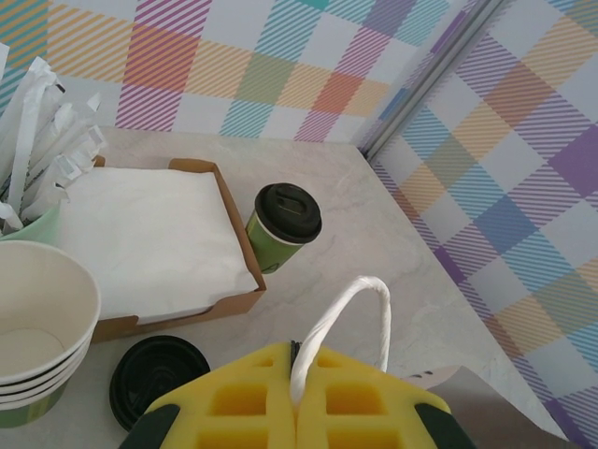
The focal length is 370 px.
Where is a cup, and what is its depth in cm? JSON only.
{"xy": [285, 220], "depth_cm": 42.1}
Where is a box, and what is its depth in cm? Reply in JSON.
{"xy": [108, 329], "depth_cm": 34.3}
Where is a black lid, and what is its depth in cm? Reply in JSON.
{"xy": [161, 364], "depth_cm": 35.5}
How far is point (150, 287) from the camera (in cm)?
37.9
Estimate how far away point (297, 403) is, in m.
0.064
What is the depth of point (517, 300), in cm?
71.6
